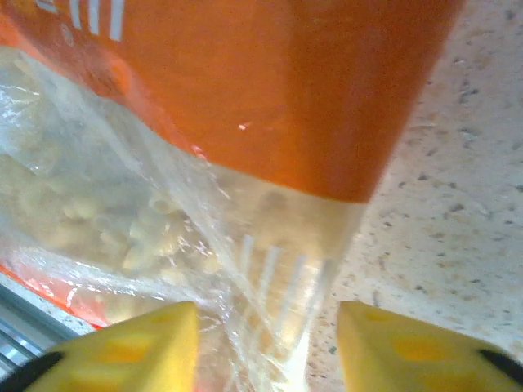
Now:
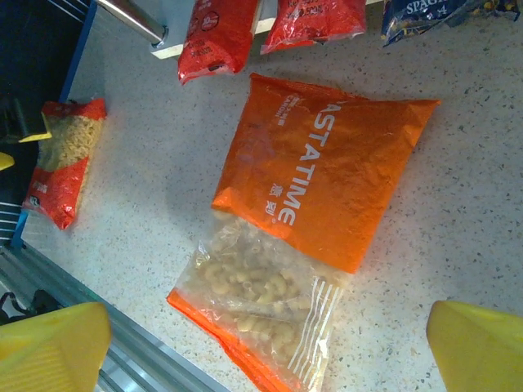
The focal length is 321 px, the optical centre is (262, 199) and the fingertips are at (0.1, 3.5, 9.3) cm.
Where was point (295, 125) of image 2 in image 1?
out of view
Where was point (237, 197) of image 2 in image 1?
out of view
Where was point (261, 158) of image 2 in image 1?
out of view
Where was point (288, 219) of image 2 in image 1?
[101, 20]
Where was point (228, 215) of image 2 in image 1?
[2, 54]
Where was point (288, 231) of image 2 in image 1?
[119, 69]
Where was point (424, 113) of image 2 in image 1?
out of view
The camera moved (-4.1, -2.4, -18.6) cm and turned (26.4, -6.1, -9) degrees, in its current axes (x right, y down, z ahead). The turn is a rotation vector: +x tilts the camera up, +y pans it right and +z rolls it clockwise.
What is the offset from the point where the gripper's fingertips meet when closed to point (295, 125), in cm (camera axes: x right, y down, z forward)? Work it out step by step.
In image 1: out of view, so can't triangulate
Estimated depth ≈ 27.7 cm
Right of the camera = (x - centre x) * depth / focal length = (295 - 262) * 27.7 / 321 = 2.8 cm
Down from the camera = (y - centre y) * depth / focal length = (125 - 199) * 27.7 / 321 = -6.4 cm
From the fingertips = (right, down, depth) - fingertips = (2.8, -6.4, 27.7) - (0.1, 3.5, 9.3) = (2.7, -9.9, 18.4) cm
Is that point where the fingertips would close? no
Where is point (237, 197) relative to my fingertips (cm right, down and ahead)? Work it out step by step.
In image 1: out of view, so can't triangulate
Estimated depth ≈ 30.3 cm
Right of the camera = (x - centre x) * depth / focal length = (237 - 262) * 30.3 / 321 = -2.4 cm
Down from the camera = (y - centre y) * depth / focal length = (197 - 199) * 30.3 / 321 = -0.2 cm
From the fingertips = (right, down, depth) - fingertips = (-2.4, -0.2, 30.3) - (0.1, 3.5, 9.3) = (-2.5, -3.7, 21.0) cm
Is that point where the fingertips would close? no
